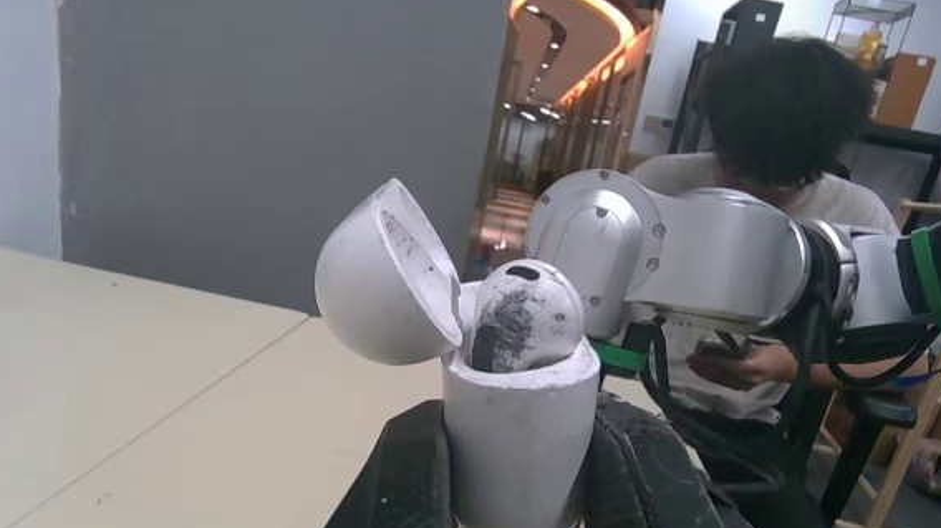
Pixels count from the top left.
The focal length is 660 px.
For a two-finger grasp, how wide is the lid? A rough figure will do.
2 cm

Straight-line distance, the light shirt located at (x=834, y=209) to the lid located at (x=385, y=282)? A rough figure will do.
114 cm

